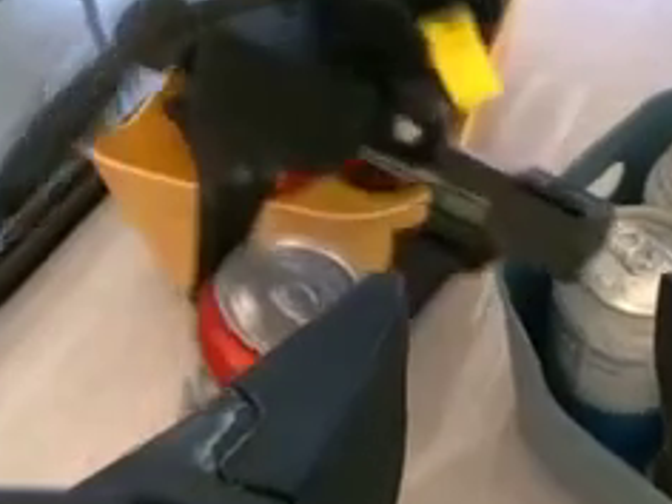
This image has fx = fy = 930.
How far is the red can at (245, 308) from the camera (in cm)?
34.4
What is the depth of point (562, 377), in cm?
39.5
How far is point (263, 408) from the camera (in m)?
0.071
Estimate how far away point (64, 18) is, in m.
2.127
